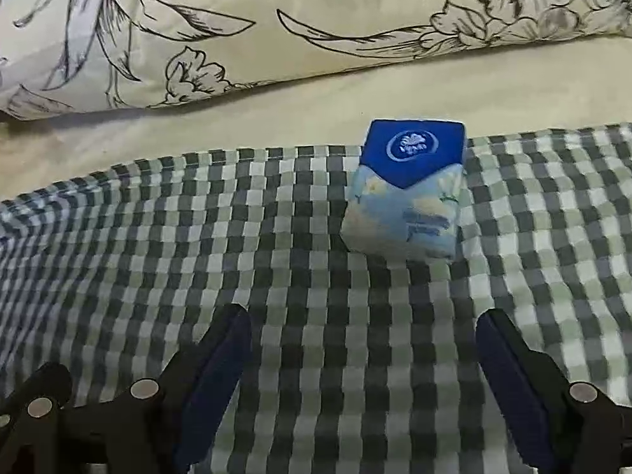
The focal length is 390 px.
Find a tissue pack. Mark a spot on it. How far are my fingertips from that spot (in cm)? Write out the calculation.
Where the fingertips would meet: at (368, 317), depth ≈ 12.9 cm
Tissue pack: at (409, 176), depth ≈ 18.7 cm
Ahead = object depth - fingertip depth = 18.7 - 12.9 = 5.8 cm
Right of the fingertips ≈ 2.0 cm
Down from the fingertips ≈ -5.2 cm
Distance = √(ahead² + right² + down²) = √(5.8² + 2.0² + (-5.2)²) = 8.0 cm
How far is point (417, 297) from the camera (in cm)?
17.4
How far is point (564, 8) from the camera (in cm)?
23.0
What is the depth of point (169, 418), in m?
0.064
